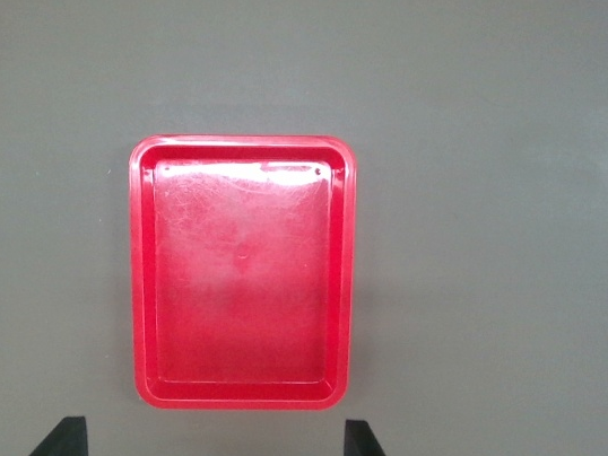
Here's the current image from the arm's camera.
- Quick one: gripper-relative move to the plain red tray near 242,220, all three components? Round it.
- Estimate: 1 centimeter right, 8 centimeters up and 39 centimeters forward.
